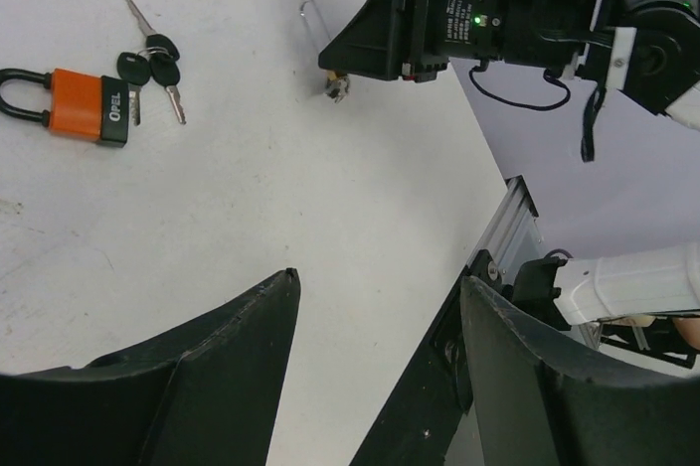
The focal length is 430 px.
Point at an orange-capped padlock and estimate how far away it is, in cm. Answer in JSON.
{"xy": [88, 113], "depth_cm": 27.8}
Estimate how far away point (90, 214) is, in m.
0.290
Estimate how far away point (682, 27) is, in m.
0.262
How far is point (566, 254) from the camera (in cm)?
85.8
